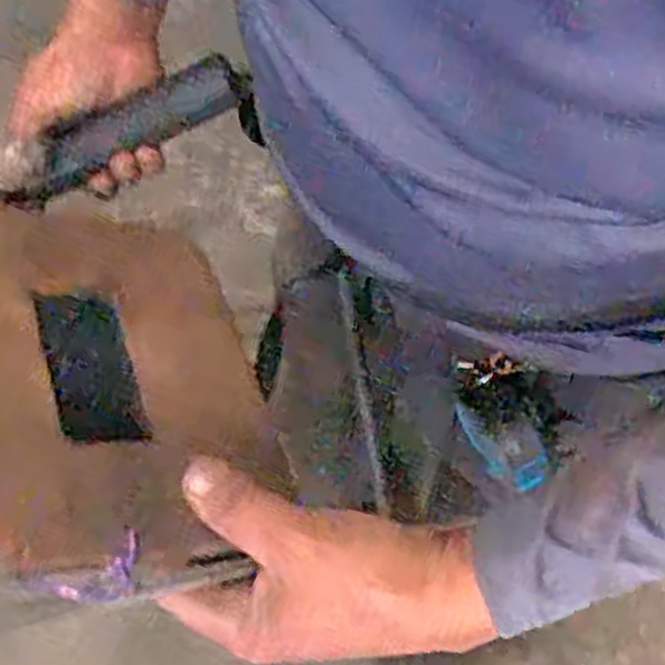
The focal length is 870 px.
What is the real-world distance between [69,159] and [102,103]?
0.045 metres

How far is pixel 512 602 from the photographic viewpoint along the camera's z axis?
0.349 meters

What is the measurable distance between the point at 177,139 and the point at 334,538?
0.381 meters

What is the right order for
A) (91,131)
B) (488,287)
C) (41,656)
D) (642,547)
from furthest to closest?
(41,656), (91,131), (488,287), (642,547)

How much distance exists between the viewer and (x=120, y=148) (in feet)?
2.053

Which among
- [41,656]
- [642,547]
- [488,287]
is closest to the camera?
[642,547]

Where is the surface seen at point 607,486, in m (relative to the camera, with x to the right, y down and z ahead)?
(0.114, 0.064, 0.353)

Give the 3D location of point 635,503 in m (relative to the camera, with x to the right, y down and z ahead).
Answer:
(0.123, 0.069, 0.344)

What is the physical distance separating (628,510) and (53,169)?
0.442m

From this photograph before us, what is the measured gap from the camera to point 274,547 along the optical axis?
1.175 feet

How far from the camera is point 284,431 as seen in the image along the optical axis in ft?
1.498

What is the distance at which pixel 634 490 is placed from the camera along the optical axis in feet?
1.138

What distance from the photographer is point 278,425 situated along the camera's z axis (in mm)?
456

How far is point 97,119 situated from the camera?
0.614 meters

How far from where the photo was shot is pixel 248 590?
1.214 feet

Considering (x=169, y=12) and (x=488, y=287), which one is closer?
(x=488, y=287)

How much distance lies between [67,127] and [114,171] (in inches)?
1.69

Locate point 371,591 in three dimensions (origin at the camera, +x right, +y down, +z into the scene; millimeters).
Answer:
(16, 108, 353)

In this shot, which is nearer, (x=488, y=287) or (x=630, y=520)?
(x=630, y=520)

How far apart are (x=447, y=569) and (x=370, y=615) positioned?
0.038 m

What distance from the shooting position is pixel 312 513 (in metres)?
0.366

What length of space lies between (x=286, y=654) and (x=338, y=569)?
4.5cm

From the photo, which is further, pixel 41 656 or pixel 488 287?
pixel 41 656
